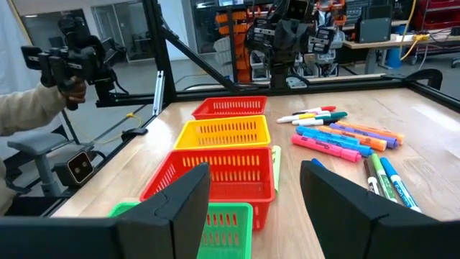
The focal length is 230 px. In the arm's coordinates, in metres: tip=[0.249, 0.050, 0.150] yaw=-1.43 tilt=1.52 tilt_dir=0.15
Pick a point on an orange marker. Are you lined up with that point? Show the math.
Orange marker: at (372, 142)
Spot straight below the gripper: below the picture
Error right in the picture ≈ 0.213 m
Error up in the picture ≈ 0.264 m
Picture right, in the arm's axes = (cos(yaw), sin(yaw)) = (cos(-1.43), sin(-1.43)) = (0.140, -0.990)
Picture up, in the arm's axes = (-sin(yaw), cos(yaw)) = (0.990, 0.140)
Move = error right * picture right + error up * picture up = 0.213 * (0.140, -0.990) + 0.264 * (0.990, 0.140) = (0.291, -0.174) m
Goal = tip + move = (0.249, 0.050) + (0.291, -0.174) = (0.540, -0.124) m
Length of the move = sqrt(0.291^2 + (-0.174)^2) = 0.339 m
Lined up (within 0.02 m)? 0.339 >= 0.02, so no
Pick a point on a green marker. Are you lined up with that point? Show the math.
Green marker: at (385, 184)
Spot straight below the gripper: below the picture
Error right in the picture ≈ 0.175 m
Error up in the picture ≈ 0.160 m
Picture right, in the arm's axes = (cos(yaw), sin(yaw)) = (cos(-1.43), sin(-1.43)) = (0.140, -0.990)
Picture up, in the arm's axes = (-sin(yaw), cos(yaw)) = (0.990, 0.140)
Move = error right * picture right + error up * picture up = 0.175 * (0.140, -0.990) + 0.160 * (0.990, 0.140) = (0.183, -0.151) m
Goal = tip + move = (0.249, 0.050) + (0.183, -0.151) = (0.432, -0.101) m
Length of the move = sqrt(0.183^2 + (-0.151)^2) = 0.237 m
Lined up (within 0.02 m)? 0.237 >= 0.02, so no
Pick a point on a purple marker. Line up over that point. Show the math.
Purple marker: at (392, 141)
Spot straight below the gripper: below the picture
Error right in the picture ≈ 0.243 m
Error up in the picture ≈ 0.259 m
Picture right, in the arm's axes = (cos(yaw), sin(yaw)) = (cos(-1.43), sin(-1.43)) = (0.140, -0.990)
Picture up, in the arm's axes = (-sin(yaw), cos(yaw)) = (0.990, 0.140)
Move = error right * picture right + error up * picture up = 0.243 * (0.140, -0.990) + 0.259 * (0.990, 0.140) = (0.290, -0.204) m
Goal = tip + move = (0.249, 0.050) + (0.290, -0.204) = (0.539, -0.154) m
Length of the move = sqrt(0.290^2 + (-0.204)^2) = 0.355 m
Lined up before the move (within 0.02 m)? 0.355 >= 0.02, so no
